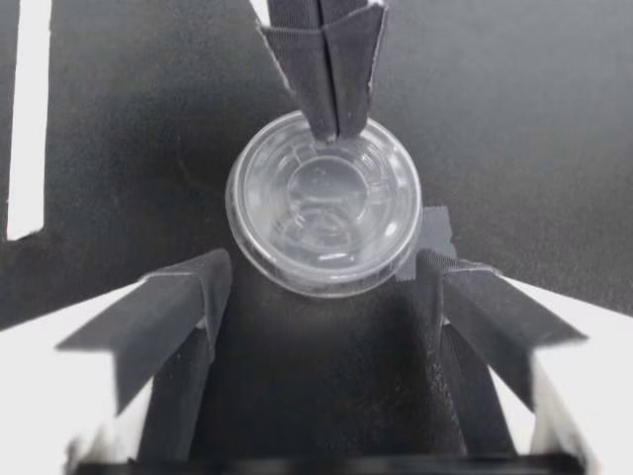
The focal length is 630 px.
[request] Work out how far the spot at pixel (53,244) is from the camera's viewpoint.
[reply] Roughly 0.166 m
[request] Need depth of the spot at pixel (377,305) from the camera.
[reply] Roughly 0.169 m
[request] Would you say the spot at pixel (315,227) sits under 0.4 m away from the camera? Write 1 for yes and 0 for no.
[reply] 1
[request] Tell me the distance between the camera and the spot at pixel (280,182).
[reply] Roughly 0.169 m
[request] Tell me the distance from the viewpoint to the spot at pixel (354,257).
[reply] Roughly 0.165 m
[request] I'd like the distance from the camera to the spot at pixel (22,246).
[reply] Roughly 0.165 m
